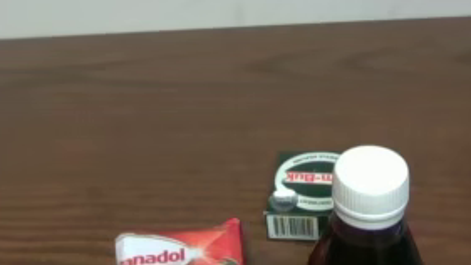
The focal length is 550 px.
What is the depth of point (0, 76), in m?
0.56
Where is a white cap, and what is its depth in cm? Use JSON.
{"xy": [369, 168], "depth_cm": 21.4}
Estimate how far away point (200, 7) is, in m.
0.61
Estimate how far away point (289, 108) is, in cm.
46.7
